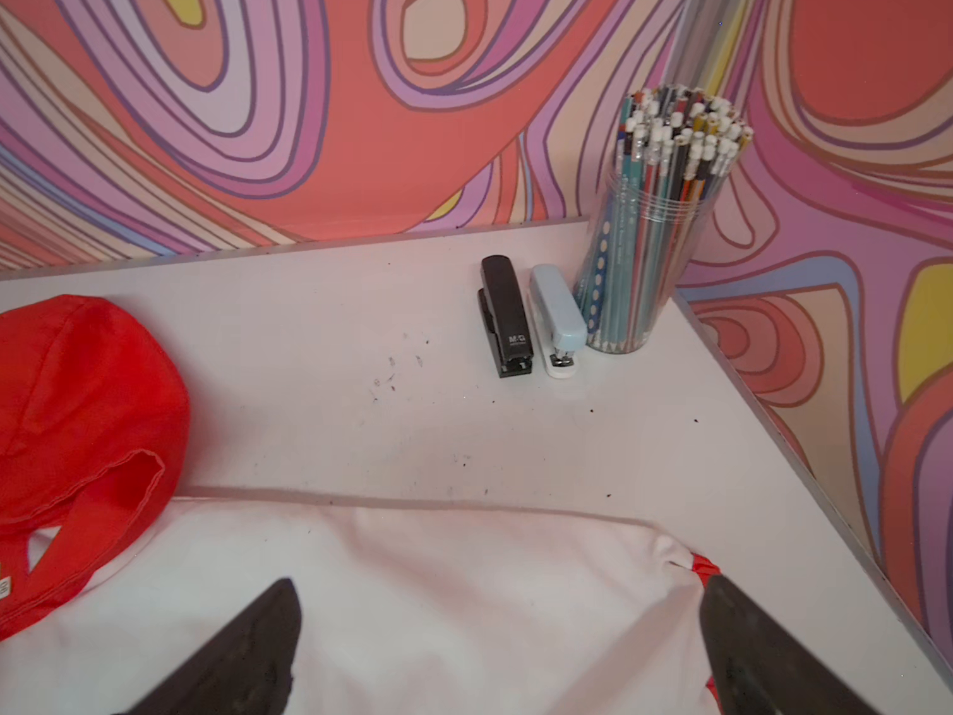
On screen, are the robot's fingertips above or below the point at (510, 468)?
In the frame, the robot's fingertips are below the point at (510, 468).
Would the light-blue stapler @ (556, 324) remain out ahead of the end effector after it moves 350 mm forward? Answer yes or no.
no
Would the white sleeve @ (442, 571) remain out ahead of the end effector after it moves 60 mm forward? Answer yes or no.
yes
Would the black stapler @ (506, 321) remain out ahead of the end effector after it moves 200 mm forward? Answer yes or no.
yes
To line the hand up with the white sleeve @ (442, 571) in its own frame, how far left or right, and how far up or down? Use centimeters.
To center the white sleeve @ (442, 571) on the tool axis, the gripper moves 4.5 cm to the left and 14.9 cm down.
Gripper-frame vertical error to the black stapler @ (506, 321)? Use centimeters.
For the arm to point straight at the black stapler @ (506, 321), its up/down shift in the end effector's frame is 4.7 cm down.
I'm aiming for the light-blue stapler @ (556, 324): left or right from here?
Hmm, right.
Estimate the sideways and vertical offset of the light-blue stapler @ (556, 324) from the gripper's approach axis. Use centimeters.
Move 3.6 cm to the right and 4.7 cm down.
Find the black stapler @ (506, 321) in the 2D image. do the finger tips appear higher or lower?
In the 2D image, the finger tips appear lower than the black stapler @ (506, 321).
